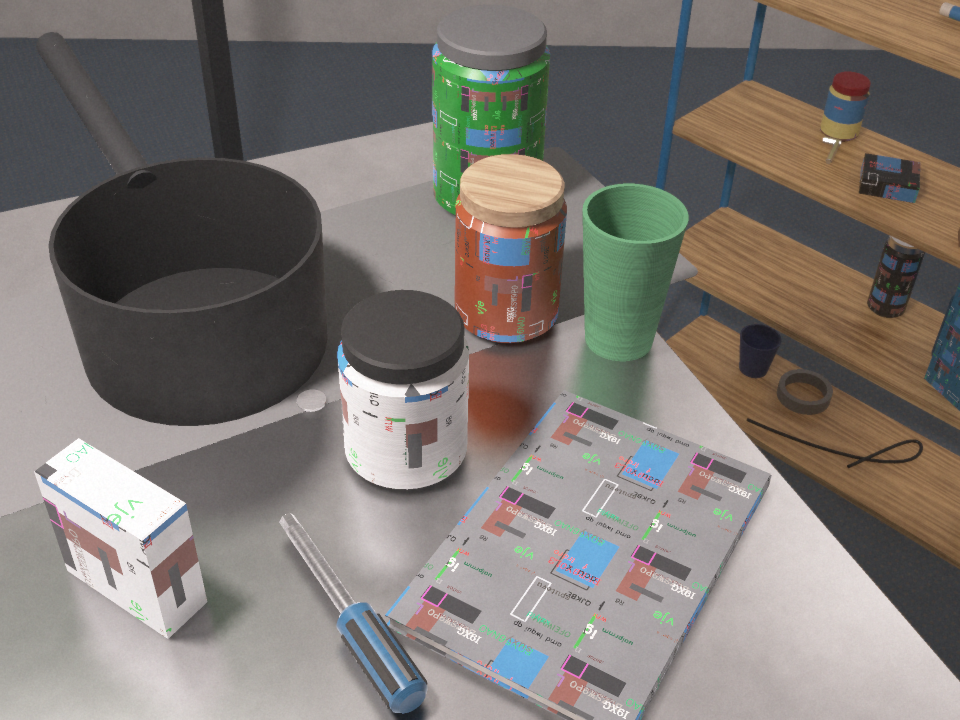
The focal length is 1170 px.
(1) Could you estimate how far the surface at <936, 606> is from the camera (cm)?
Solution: The surface at <936, 606> sits about 181.2 centimeters away.
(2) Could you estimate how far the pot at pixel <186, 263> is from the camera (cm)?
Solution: The pot at pixel <186, 263> sits about 85.7 centimeters away.
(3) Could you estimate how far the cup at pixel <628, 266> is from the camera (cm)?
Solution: The cup at pixel <628, 266> sits about 74.0 centimeters away.
